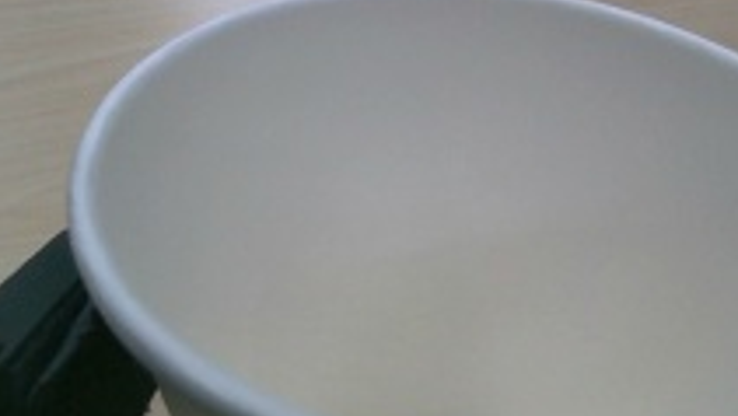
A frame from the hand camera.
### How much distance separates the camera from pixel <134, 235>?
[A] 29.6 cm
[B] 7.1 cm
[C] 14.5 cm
[B]

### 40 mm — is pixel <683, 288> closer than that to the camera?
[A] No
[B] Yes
[A]

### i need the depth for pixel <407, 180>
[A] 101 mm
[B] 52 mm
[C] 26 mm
[A]

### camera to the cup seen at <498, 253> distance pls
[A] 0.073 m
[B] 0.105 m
[B]

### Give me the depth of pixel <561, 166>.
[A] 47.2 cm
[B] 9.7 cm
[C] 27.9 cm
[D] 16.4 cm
[B]

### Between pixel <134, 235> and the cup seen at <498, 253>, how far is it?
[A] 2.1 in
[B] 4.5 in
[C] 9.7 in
[A]

